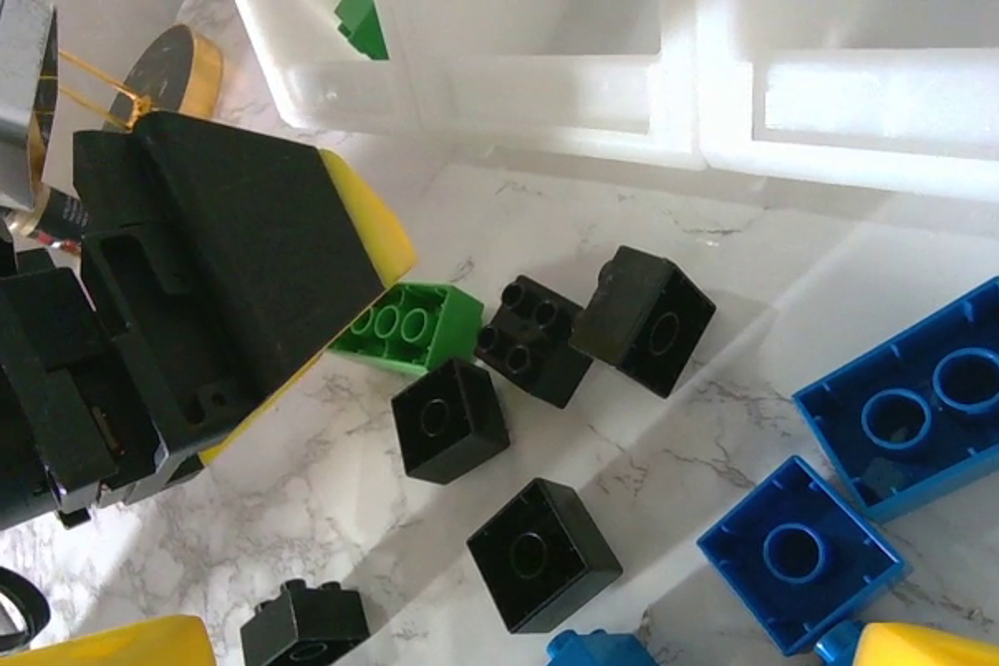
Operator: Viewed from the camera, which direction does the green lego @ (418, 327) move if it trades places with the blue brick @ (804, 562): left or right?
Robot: right
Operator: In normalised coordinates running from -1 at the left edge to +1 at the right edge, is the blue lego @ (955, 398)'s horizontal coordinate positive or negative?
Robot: positive
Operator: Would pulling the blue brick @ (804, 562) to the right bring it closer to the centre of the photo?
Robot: no
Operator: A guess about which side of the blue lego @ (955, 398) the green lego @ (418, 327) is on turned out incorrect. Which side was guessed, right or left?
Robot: right
